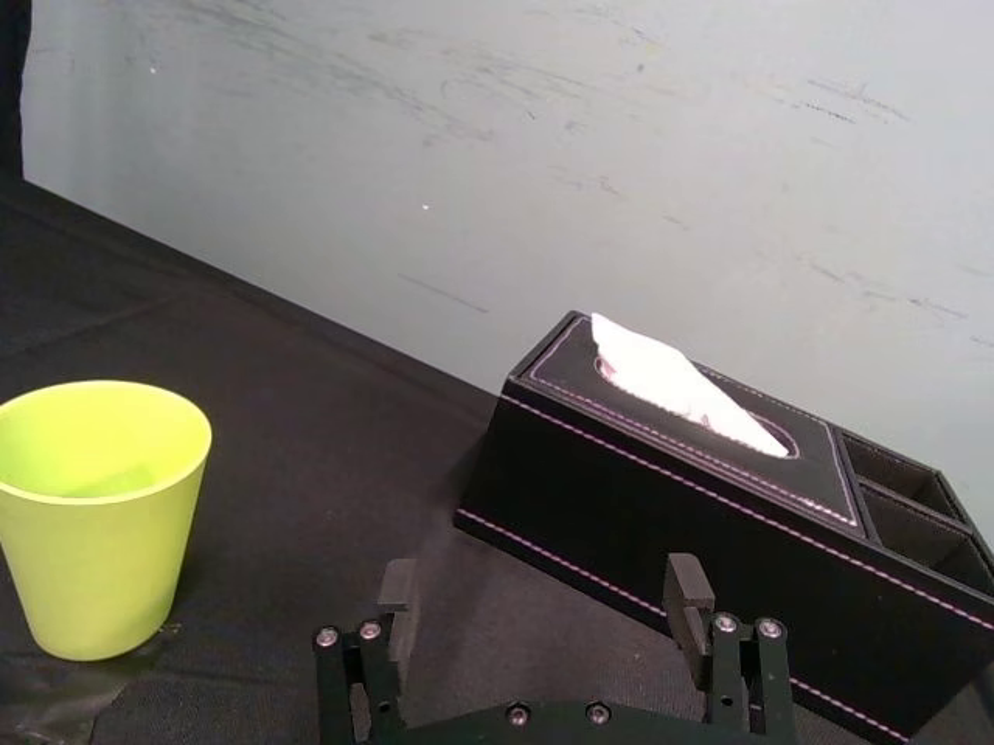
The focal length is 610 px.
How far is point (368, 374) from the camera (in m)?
0.433
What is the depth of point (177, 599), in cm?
24.2
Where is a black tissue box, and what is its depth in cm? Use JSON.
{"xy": [698, 497], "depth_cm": 27.3}
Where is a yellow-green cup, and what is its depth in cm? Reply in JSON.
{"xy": [100, 512], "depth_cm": 17.0}
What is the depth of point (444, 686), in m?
0.246
